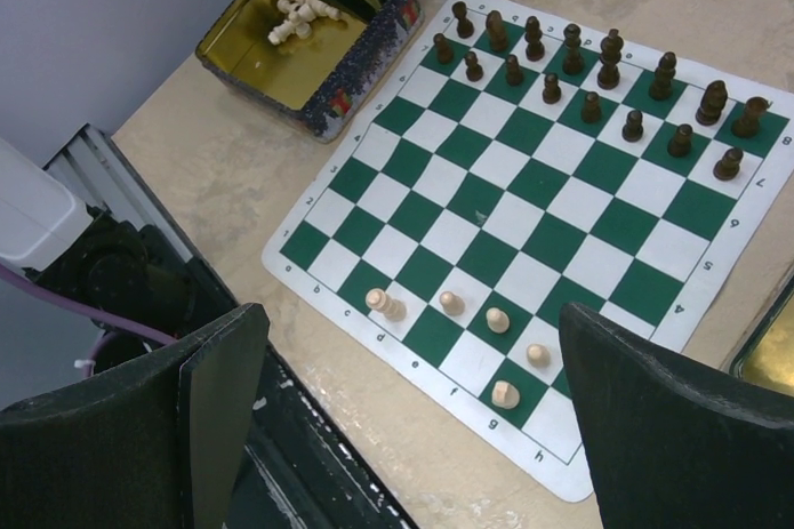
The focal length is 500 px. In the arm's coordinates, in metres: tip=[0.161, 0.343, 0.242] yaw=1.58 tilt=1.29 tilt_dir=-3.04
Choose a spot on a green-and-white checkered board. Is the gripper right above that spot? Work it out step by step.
Green-and-white checkered board: at (490, 200)
Going straight down, the gripper lands at: (509, 392)
Offset right in the picture: about -0.008 m
Offset up in the picture: about 0.156 m
Picture right, in the arm's axes = (cos(yaw), sin(yaw)) = (cos(1.58), sin(1.58)) = (-0.009, 1.000)
Picture up, in the arm's axes = (-sin(yaw), cos(yaw)) = (-1.000, -0.009)
Move = offset right * picture right + offset up * picture up = -0.008 * (-0.009, 1.000) + 0.156 * (-1.000, -0.009) = (-0.156, -0.009) m
New position = tip + move = (0.161, 0.343) + (-0.156, -0.009) = (0.005, 0.334) m
Distance to move = sqrt((-0.156)^2 + (-0.009)^2) = 0.156 m
Lined up (within 0.02 m)? 0.156 >= 0.02, so no
